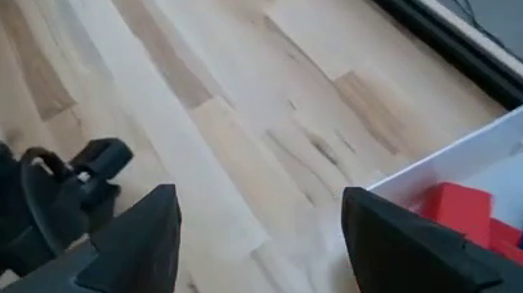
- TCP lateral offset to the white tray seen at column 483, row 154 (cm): right: 17.7
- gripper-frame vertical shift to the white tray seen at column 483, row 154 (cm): down: 7.0
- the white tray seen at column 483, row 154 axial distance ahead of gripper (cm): 18.8
